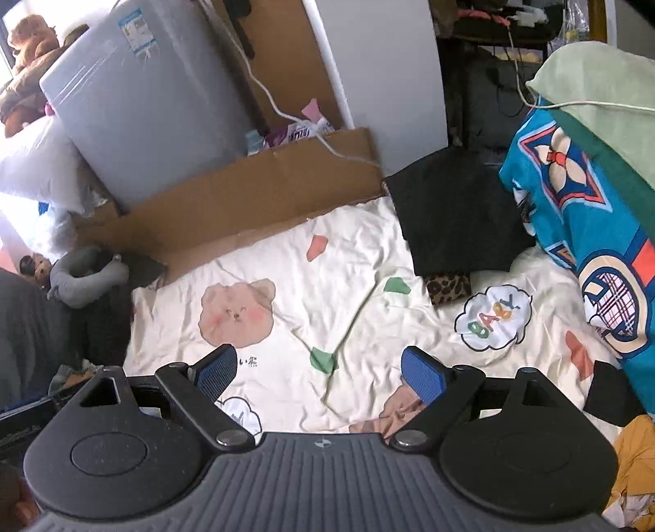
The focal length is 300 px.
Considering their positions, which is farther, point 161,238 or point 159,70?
point 161,238

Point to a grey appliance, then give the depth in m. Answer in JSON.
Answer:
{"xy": [152, 119], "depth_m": 0.627}

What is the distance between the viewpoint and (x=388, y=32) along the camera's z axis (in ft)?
1.521

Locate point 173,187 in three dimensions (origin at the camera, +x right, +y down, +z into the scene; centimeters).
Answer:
(-44.3, -26.5, 79.4)

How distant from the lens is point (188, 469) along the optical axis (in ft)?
0.149

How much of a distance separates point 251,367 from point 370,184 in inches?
20.86

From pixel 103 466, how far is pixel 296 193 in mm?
786

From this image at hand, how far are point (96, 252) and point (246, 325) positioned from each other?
657 millimetres

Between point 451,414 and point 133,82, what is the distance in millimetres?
867

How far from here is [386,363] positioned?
0.518 meters

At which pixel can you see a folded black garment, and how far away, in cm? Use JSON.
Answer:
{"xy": [455, 217], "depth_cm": 55.2}

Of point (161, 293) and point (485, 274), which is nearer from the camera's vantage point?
point (485, 274)

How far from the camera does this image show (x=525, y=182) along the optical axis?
461 mm

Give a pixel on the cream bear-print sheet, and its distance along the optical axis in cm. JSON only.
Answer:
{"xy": [348, 287], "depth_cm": 63.8}

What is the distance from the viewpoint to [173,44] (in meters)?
0.500

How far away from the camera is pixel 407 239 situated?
565 millimetres

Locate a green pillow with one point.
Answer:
(602,94)

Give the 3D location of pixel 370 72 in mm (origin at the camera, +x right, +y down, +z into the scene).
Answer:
(100, -435, 538)

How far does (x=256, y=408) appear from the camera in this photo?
1.749ft

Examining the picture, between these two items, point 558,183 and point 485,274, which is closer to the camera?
point 558,183

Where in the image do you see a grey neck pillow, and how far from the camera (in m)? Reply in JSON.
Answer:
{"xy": [82, 278], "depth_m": 0.689}

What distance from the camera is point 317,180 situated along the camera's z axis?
748 millimetres

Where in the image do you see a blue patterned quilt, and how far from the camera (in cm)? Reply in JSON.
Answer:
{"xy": [581, 229], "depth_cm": 35.9}
